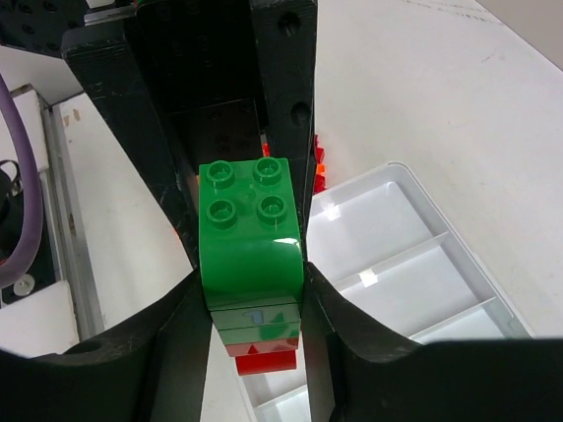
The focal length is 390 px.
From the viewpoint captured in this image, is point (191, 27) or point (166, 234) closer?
point (191, 27)

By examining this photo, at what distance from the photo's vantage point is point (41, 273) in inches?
19.85

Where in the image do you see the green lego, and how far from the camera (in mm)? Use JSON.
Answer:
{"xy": [250, 234], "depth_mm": 123}

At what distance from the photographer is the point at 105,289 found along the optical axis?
48.7 centimetres

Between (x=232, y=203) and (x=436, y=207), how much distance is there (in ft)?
1.165

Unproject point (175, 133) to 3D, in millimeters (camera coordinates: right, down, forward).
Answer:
(-46, -34, 170)

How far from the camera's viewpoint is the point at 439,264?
43.6 centimetres

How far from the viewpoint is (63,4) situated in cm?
19.4

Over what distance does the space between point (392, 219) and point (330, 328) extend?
0.406m

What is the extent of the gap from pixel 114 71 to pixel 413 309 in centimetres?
38.0

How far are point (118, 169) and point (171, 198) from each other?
0.467 m

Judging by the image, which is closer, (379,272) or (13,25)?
(13,25)

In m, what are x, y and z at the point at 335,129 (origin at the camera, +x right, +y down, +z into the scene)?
(0.075, -0.115, 0.555)

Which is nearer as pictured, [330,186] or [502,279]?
[502,279]

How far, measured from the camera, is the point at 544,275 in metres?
0.420

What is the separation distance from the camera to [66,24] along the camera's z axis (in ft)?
0.667

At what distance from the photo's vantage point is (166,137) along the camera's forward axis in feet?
0.499

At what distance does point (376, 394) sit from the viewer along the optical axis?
5.0 centimetres
